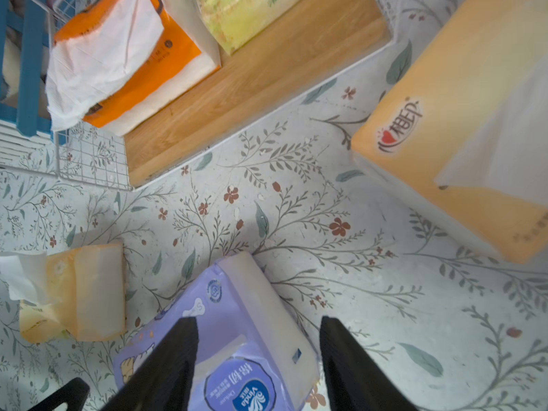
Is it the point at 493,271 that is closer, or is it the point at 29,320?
the point at 493,271

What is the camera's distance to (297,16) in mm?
206

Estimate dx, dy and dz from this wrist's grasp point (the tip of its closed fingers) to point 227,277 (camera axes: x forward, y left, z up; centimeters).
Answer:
(6.9, 2.7, 0.1)

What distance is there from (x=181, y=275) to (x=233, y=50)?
223mm

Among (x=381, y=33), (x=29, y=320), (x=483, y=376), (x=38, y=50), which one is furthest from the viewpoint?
(x=38, y=50)

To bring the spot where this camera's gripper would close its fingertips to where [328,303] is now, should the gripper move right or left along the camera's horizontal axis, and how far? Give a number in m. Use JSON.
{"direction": "right", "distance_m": 0.050}

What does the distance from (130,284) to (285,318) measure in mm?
205

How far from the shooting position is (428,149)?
125 mm

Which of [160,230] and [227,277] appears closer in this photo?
[227,277]

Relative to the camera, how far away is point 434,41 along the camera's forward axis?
0.13 meters

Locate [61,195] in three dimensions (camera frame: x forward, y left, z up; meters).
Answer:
(0.344, 0.343, 0.015)

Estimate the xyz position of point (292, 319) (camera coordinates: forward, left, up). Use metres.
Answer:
(0.194, -0.014, -0.088)

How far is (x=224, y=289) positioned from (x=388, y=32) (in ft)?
0.73

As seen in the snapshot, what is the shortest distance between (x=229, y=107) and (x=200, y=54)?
49mm

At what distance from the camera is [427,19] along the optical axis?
18.1cm

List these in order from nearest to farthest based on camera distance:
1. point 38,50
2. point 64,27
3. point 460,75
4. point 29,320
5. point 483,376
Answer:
point 460,75 < point 483,376 < point 64,27 < point 29,320 < point 38,50

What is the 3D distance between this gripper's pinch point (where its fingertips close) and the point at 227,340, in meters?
0.07

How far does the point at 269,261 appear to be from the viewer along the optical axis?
0.692 ft

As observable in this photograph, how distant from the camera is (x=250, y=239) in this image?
8.64 inches

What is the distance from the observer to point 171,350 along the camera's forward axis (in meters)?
0.07

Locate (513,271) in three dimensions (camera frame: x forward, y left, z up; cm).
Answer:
(15.5, -14.7, -3.8)

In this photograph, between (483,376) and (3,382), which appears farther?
(3,382)

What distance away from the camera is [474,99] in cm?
11.9

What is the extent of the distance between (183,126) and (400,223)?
224 mm

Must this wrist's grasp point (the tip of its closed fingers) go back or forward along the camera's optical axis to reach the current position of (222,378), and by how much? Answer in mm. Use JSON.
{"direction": "forward", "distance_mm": 54}

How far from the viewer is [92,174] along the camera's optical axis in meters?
0.32

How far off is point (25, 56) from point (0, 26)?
36 millimetres
